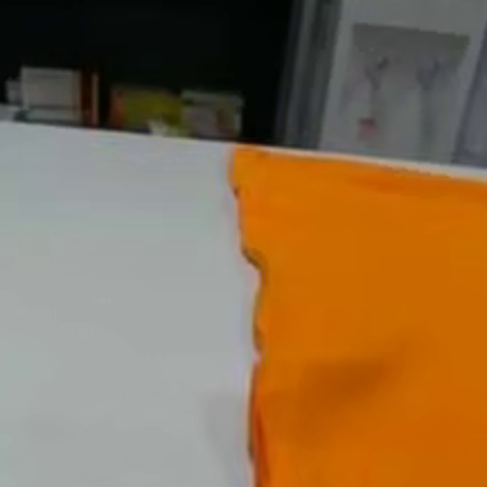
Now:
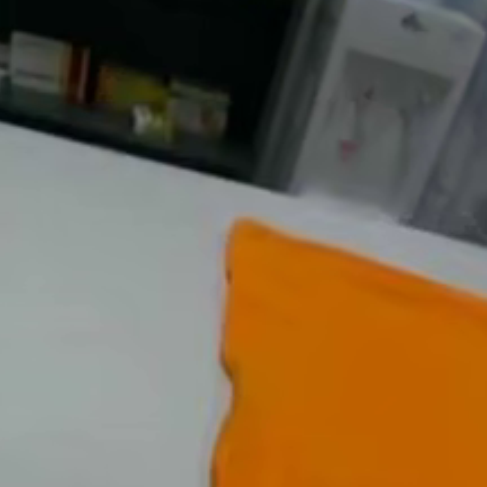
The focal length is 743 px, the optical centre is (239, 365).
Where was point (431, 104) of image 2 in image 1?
[448, 66]
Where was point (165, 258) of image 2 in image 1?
[188, 220]
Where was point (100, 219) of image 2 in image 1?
[116, 193]
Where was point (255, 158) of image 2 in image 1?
hidden
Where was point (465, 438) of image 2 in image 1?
out of view
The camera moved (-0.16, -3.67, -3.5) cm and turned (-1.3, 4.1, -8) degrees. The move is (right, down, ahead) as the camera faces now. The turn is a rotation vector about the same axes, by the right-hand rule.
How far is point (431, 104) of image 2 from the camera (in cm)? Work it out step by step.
Same point in image 1: (448, 66)
Lens distortion: small
With the camera's turn undone = (448, 66) rotated by (1.3, -4.1, 8) degrees = (433, 80)
Shift in y = 80 - 104 = -24 px
Pixels from centre = 80 - 365 = -285 px
Depth = (focal length · move down - pixels from centre · move ahead) / shift = (743 · (-3.67) - (-285) · (-3.5)) / (-24) = (-2726.81 - 997.5) / (-24) = -3724.31 / (-24) = 155.2 cm
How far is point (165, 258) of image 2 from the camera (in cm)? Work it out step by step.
Same point in image 1: (188, 220)
Lens distortion: small
With the camera's turn undone = (188, 220) rotated by (1.3, -4.1, 8) degrees = (156, 192)
Shift in y = 192 - 258 = -66 px
Pixels from centre = 192 - 365 = -173 px
Depth = (focal length · move down - pixels from centre · move ahead) / shift = (743 · (-3.67) - (-173) · (-3.5)) / (-66) = (-2726.81 - 605.5) / (-66) = -3332.31 / (-66) = 50.5 cm
